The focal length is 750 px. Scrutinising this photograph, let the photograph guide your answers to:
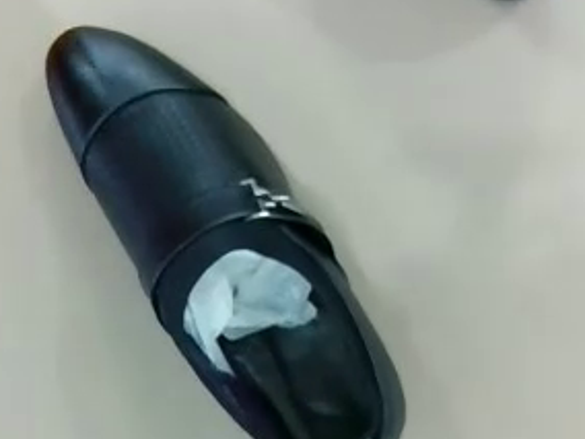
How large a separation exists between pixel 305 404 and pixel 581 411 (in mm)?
159

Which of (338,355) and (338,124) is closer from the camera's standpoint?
(338,355)

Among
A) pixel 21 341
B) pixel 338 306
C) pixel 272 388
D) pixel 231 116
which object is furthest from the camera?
pixel 21 341

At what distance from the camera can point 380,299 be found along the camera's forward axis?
15.52 inches

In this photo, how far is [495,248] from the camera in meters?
0.393

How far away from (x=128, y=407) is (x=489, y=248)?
8.47 inches

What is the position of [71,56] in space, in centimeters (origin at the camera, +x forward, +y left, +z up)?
(38.1, 11.6, 8.9)

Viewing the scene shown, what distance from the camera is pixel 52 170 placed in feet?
1.350

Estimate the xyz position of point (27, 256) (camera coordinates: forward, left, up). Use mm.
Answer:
(407, 150, -20)

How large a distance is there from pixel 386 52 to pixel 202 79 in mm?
102

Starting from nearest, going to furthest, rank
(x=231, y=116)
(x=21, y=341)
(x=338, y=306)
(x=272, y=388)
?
(x=338, y=306)
(x=272, y=388)
(x=231, y=116)
(x=21, y=341)

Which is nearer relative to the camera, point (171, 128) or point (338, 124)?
point (171, 128)

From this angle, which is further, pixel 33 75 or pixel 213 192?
pixel 33 75

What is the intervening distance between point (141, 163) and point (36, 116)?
0.107m

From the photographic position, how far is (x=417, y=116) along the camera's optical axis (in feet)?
1.323

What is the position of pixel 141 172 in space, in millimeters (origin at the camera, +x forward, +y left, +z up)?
(348, 71, 23)

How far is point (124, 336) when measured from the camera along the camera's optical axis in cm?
39.9

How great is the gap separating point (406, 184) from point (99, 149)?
16.2 centimetres

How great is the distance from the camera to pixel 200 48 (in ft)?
1.358

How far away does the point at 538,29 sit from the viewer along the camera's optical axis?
404mm

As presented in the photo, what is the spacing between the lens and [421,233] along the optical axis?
0.397 m

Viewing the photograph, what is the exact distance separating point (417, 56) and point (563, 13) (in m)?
0.093

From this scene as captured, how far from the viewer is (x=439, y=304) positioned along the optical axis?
0.392 metres
